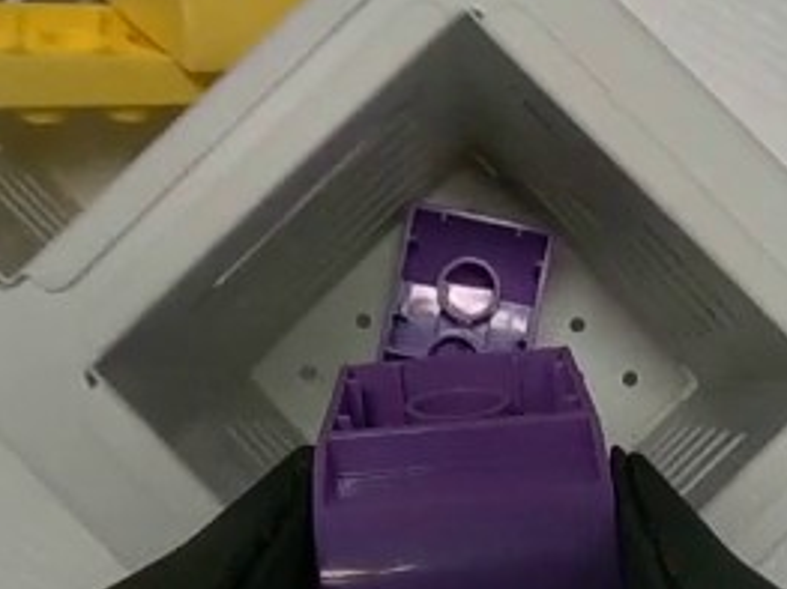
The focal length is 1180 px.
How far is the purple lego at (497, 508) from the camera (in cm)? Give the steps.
Actual size ≈ 3.1 cm
Endpoints: (314, 524), (612, 499)
Size in the image = √((612 - 314)² + (524 - 499)²) = 299 px
Depth = focal length · actual size / size in the image = 1180 · 3.1 / 299 = 12.2 cm
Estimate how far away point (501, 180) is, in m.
0.271
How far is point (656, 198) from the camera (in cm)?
16.7
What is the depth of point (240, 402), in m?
0.269
